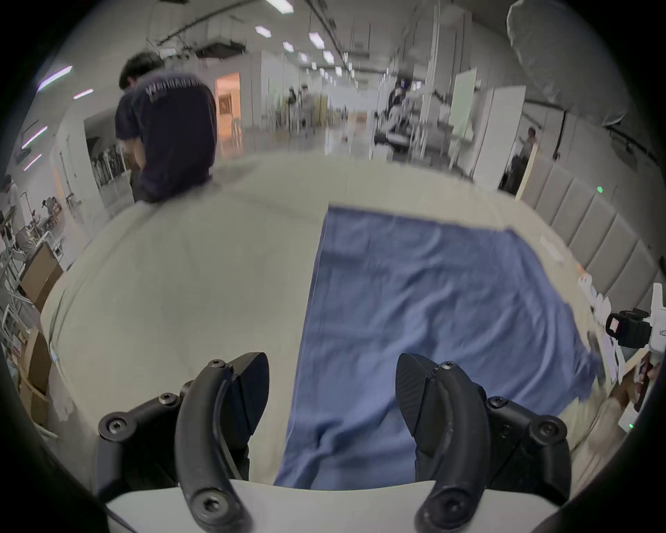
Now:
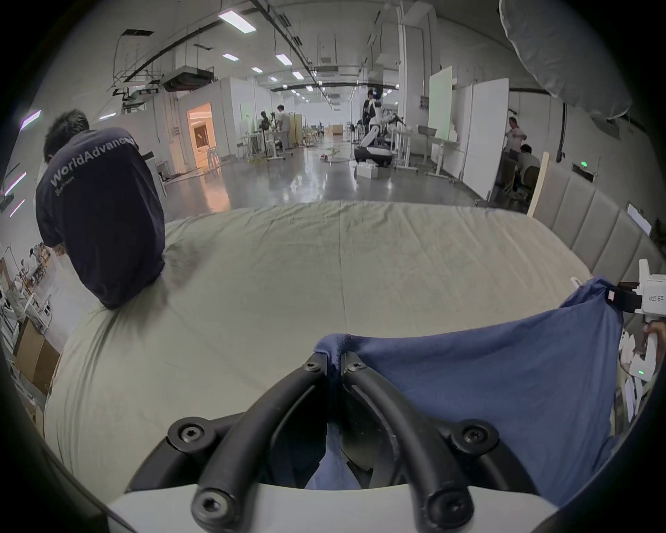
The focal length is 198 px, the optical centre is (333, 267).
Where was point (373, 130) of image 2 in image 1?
[393, 117]
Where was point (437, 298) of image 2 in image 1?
[416, 203]
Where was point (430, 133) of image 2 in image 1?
[448, 129]
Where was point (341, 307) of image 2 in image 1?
[349, 194]
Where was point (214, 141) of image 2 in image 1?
[239, 110]
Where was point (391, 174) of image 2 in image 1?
[406, 161]
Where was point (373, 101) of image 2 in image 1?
[399, 91]
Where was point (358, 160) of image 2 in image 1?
[376, 144]
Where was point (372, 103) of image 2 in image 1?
[398, 94]
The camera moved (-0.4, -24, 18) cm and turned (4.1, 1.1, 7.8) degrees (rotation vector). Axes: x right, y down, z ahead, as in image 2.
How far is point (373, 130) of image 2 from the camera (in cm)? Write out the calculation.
Match in image 1: (393, 117)
Lens distortion: too large to triangulate
Estimated depth ≈ 298.1 cm
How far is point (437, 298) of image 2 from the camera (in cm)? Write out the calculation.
Match in image 1: (416, 203)
Lens distortion: too large to triangulate
Estimated depth ≈ 36.1 cm
